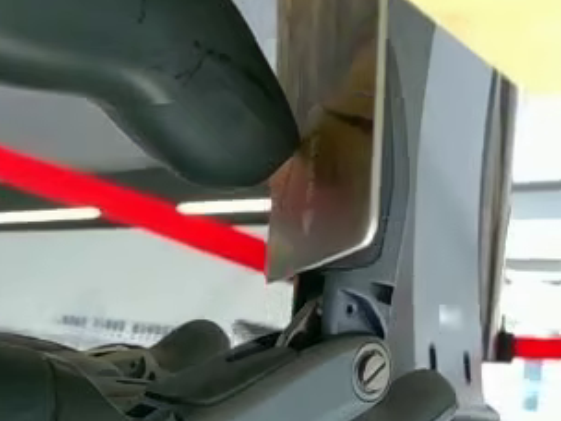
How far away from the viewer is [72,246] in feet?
15.728

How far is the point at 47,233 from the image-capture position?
199.15 inches

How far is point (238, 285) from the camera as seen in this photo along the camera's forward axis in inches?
146.46

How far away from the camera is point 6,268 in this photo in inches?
207.27

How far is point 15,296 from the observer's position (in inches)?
199.77

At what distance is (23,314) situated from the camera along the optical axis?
4939 millimetres

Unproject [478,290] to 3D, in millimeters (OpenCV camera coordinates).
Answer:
(345, 139, 1369)

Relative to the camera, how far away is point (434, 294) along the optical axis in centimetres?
126.8

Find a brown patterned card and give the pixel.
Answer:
[329, 23]

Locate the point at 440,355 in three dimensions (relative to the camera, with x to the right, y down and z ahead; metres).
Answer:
(0.253, 0.229, 1.252)

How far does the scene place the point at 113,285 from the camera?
14.407ft
